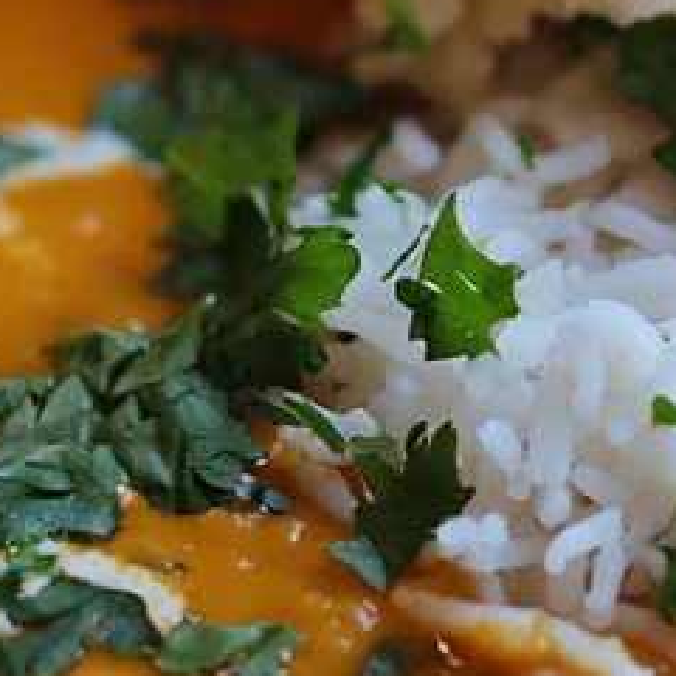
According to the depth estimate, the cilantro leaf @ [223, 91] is 43.8 cm from the camera.
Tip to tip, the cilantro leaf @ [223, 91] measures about 2.5 cm.
